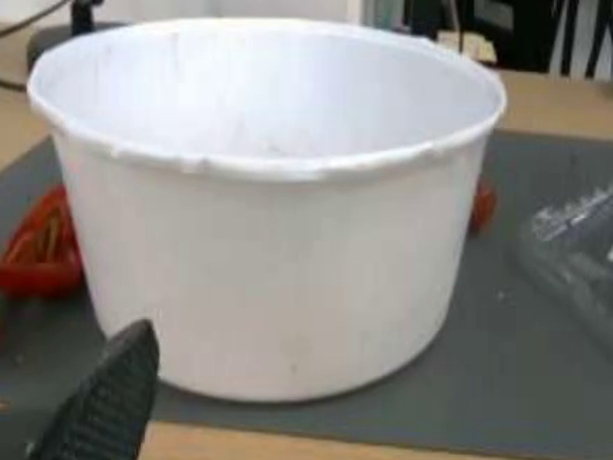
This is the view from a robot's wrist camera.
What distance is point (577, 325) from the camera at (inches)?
13.9
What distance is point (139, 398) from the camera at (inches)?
4.6
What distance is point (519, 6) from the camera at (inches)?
100.5
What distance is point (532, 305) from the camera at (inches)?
14.5
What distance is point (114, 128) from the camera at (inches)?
15.1
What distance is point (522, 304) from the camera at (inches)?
14.6
